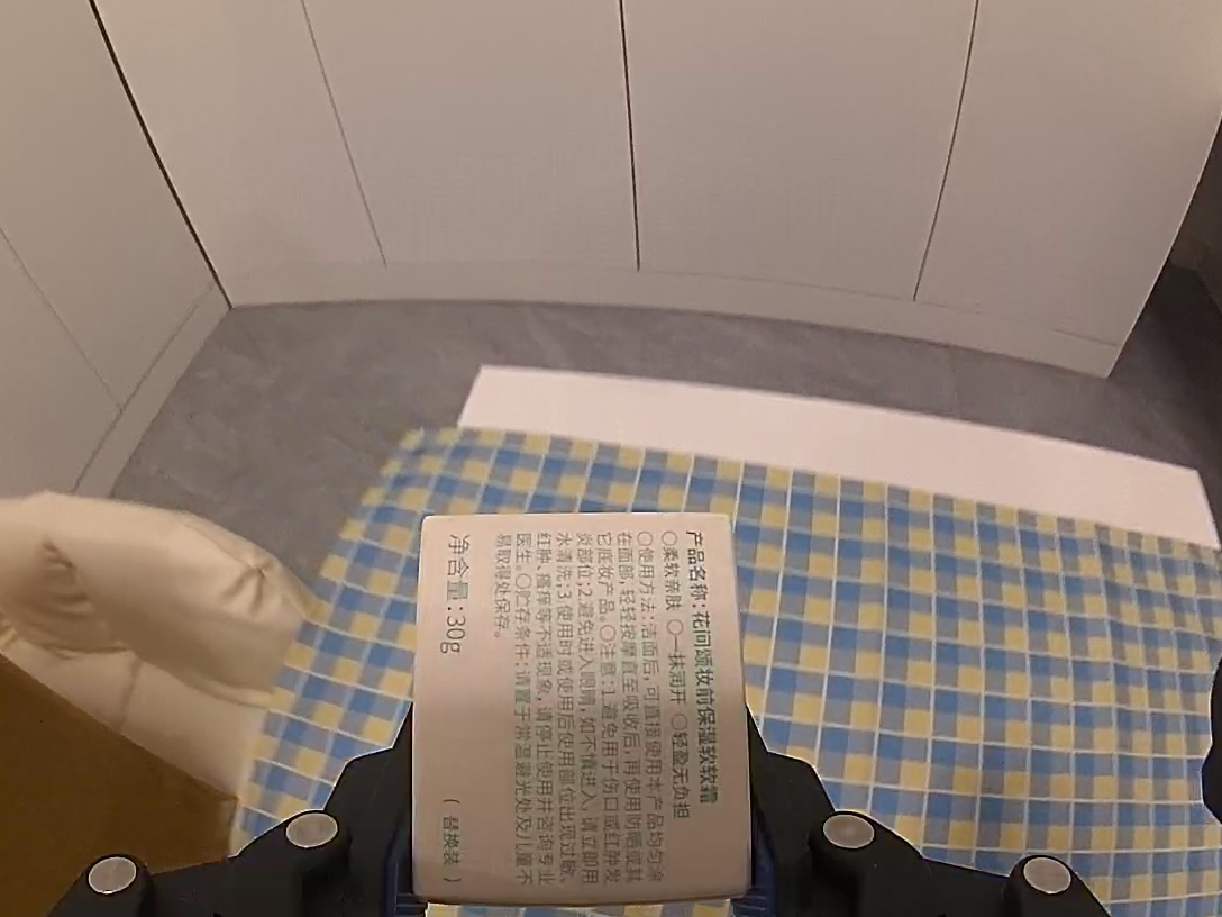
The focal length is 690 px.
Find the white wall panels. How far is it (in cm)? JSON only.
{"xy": [580, 48], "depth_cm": 79.0}
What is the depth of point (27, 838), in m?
0.19
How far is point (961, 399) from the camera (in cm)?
100.9
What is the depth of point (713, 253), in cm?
105.0
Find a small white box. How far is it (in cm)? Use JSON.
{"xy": [580, 706], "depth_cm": 8.3}
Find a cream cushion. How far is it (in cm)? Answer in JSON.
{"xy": [52, 577], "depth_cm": 35.1}
